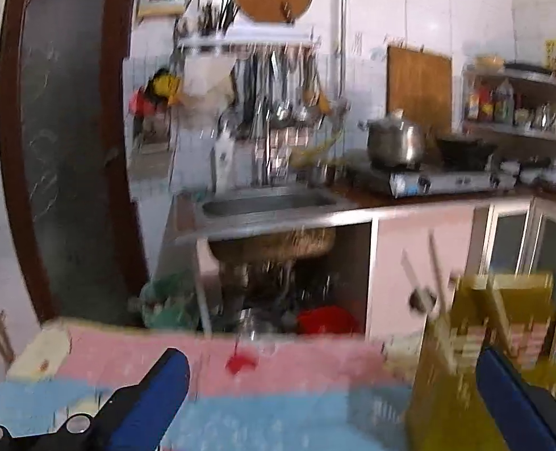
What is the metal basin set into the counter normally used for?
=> Washing dishes and food
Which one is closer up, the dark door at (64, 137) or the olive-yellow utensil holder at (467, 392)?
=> Looks like the olive-yellow utensil holder.
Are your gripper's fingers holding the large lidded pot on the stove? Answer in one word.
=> No
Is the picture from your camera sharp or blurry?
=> It is blurry, with smeared details across the scene.
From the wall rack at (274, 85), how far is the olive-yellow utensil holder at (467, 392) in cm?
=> About 138 centimetres.
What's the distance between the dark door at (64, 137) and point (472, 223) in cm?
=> Estimated: 180 centimetres.
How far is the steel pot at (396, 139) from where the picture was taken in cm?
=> It's about 127 centimetres away.
